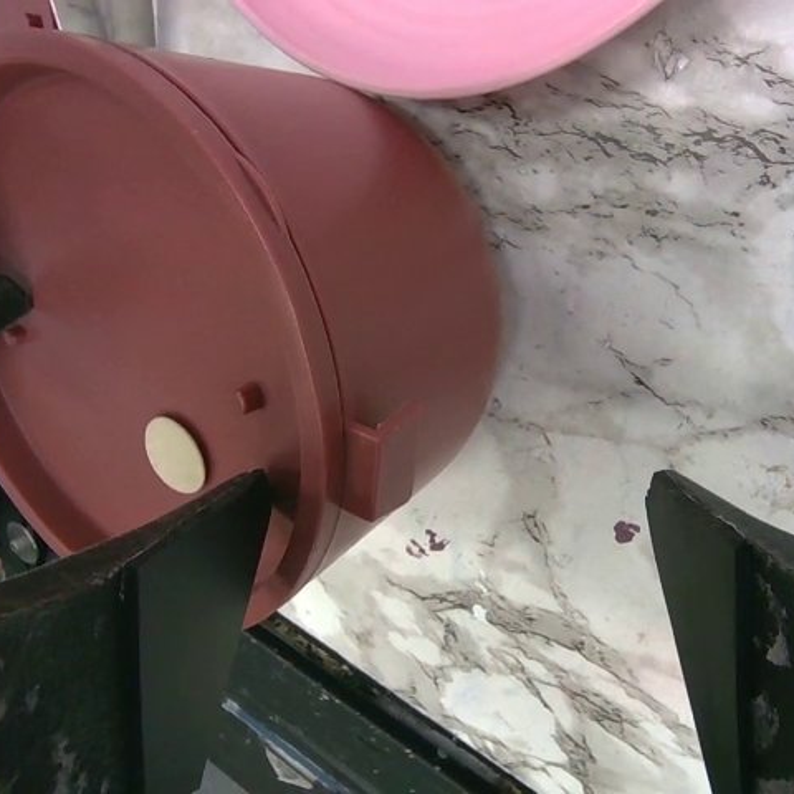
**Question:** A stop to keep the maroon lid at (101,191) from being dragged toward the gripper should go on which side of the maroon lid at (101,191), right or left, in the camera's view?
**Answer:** Right

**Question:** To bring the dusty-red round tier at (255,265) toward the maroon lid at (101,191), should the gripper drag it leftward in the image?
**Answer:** Yes

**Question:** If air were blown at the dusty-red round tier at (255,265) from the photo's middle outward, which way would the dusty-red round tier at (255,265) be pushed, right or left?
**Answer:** Left

